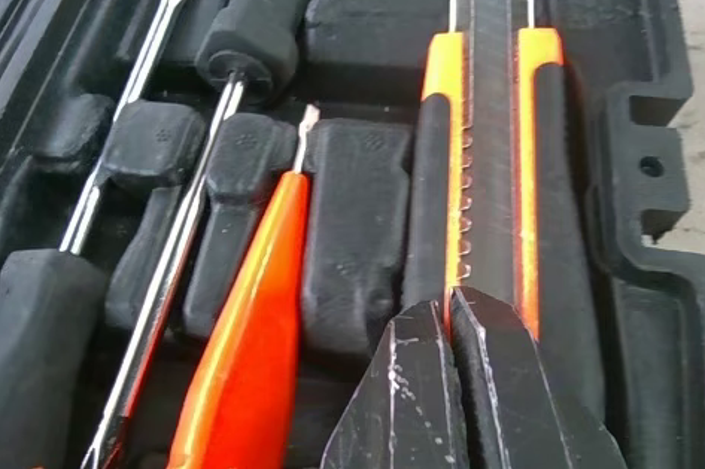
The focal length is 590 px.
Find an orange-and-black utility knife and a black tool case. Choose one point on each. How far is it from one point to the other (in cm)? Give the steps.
Orange-and-black utility knife: at (495, 87), depth ≈ 12.3 cm
Black tool case: at (14, 109), depth ≈ 12.5 cm
Gap in the image plane ≈ 10.3 cm
Depth gap = 12.5 - 12.3 = 0.2 cm
Straight-line distance = √(gap in the image plane² + depth gap²) = √(10.3² + 0.2²) = 10.3 cm
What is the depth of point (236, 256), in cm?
11.5
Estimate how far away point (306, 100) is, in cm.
14.8
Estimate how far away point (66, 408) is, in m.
0.10
